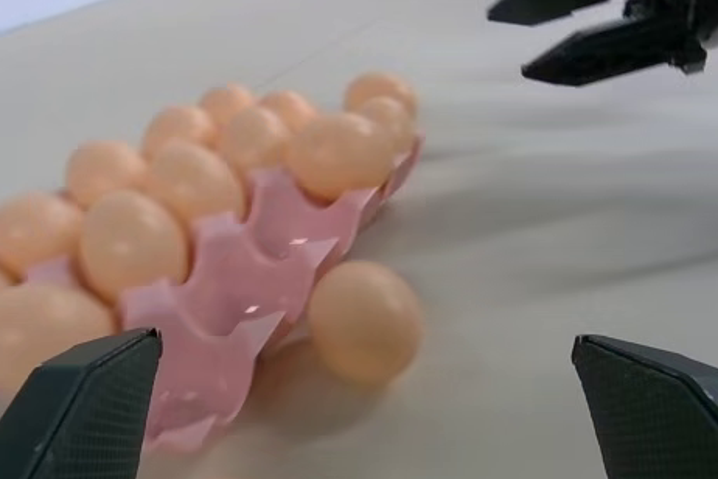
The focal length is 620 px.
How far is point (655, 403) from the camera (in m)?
0.079
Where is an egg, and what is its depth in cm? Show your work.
Location: (365, 314)
Edge pixels: (320, 279), (407, 366)
Apparent span = √((407 - 320)² + (366 - 279)²) = 123 px
Real span ≈ 4.6 cm
Distance = focal length · real span / apparent span = 620 · 4.6 / 123 = 23.2 cm
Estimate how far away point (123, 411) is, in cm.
8.5
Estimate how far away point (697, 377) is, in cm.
7.5
